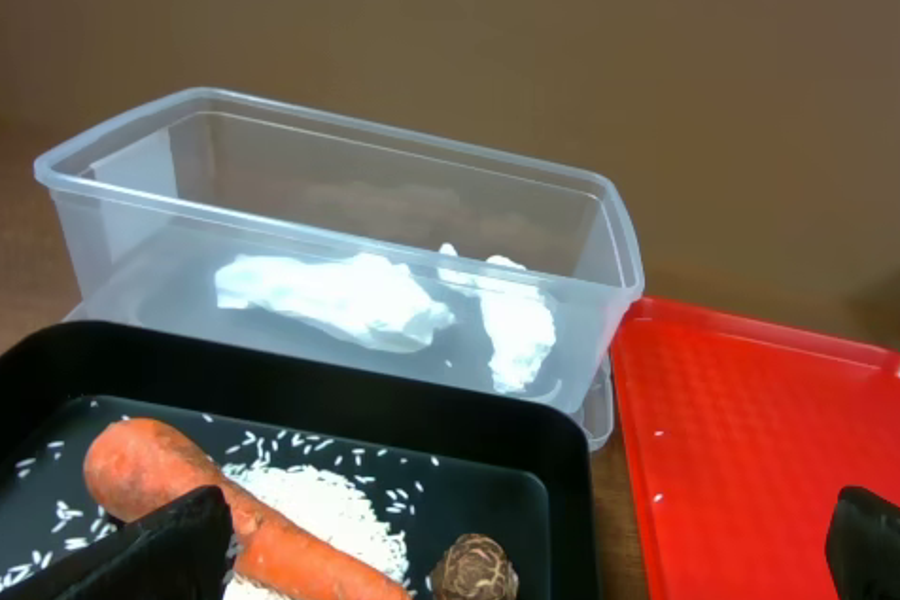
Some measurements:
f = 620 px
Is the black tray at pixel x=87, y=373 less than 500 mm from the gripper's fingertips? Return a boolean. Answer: True
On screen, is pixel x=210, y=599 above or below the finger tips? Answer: Below
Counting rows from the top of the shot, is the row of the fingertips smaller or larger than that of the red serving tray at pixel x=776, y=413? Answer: Larger
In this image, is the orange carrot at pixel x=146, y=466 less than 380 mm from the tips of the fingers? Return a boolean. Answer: True
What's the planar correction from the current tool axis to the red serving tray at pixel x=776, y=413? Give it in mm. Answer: Right 171 mm; down 192 mm
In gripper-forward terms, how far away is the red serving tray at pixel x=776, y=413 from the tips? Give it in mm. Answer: 287 mm
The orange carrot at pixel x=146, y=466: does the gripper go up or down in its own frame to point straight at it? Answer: Down
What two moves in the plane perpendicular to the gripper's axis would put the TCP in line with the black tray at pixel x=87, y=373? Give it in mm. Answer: Left 224 mm; down 95 mm
